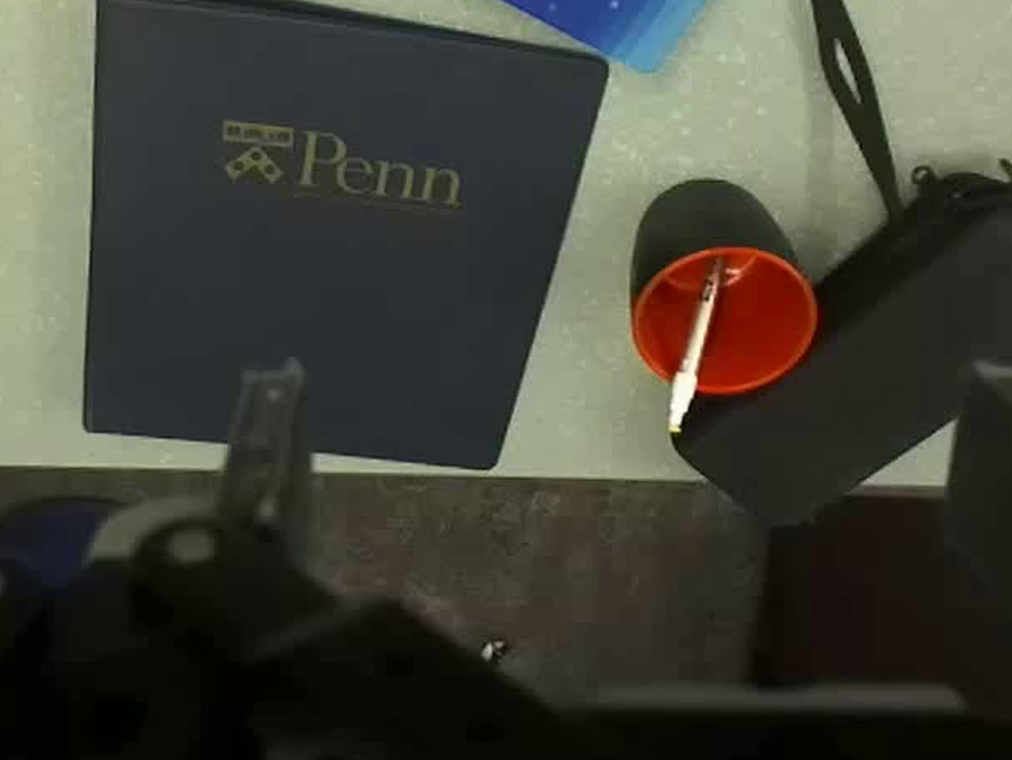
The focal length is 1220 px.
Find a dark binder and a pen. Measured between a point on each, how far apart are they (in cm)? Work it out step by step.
Dark binder: pixel (339, 150), depth ≈ 65.1 cm
Pen: pixel (714, 274), depth ≈ 63.1 cm
Difference in the image plane ≈ 20.6 cm
Depth difference = 65.1 - 63.1 = 2.0 cm
Total distance = sqrt(difference in the image plane^2 + depth difference^2) = sqrt(20.6^2 + 2.0^2) = 20.7 cm
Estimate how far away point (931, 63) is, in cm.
61.3
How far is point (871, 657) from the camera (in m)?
1.65
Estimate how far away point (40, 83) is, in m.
0.67
